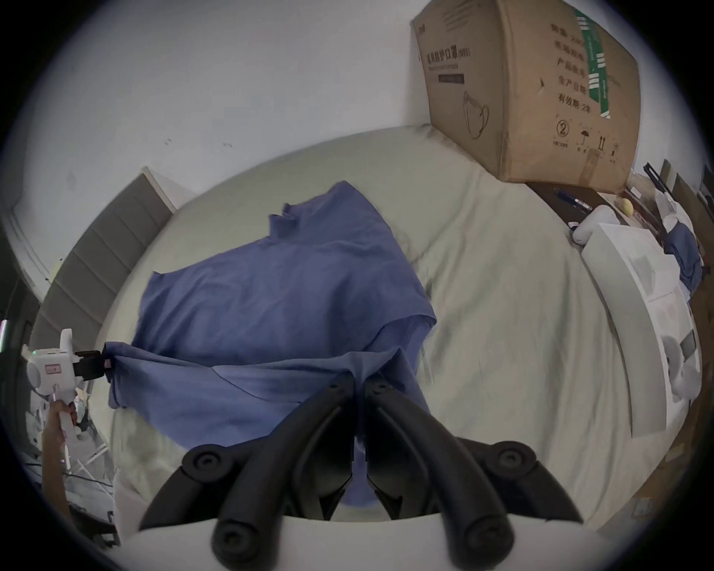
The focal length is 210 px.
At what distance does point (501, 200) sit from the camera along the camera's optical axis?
29.7 centimetres

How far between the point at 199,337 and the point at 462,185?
51.4 centimetres

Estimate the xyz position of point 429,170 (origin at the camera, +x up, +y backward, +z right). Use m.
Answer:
(0.253, -0.403, 0.159)

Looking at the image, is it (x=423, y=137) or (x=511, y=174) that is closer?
(x=511, y=174)

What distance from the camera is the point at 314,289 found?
25.2cm

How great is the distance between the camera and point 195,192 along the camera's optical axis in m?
0.922

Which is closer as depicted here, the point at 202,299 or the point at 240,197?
the point at 202,299

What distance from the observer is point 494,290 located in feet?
0.669

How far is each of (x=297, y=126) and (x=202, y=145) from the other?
51.5cm

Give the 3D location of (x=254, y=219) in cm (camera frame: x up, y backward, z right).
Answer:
(15.3, -43.8, -23.7)

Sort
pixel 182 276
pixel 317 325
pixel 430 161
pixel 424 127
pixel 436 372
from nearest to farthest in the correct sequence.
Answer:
pixel 436 372
pixel 317 325
pixel 182 276
pixel 430 161
pixel 424 127

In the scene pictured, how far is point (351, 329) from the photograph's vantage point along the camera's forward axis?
21.0 cm

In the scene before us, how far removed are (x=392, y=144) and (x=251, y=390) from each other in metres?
0.699

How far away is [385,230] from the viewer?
286mm

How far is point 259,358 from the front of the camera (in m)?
0.214

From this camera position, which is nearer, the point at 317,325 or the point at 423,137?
the point at 317,325

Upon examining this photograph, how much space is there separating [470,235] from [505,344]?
0.156m

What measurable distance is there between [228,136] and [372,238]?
1005mm

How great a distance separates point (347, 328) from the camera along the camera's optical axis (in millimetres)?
212

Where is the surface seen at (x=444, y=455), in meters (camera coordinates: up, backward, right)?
(-0.049, -0.045, 0.025)

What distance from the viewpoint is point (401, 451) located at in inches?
2.23

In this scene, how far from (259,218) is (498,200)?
490 millimetres

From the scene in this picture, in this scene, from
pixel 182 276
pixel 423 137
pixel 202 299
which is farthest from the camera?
pixel 423 137
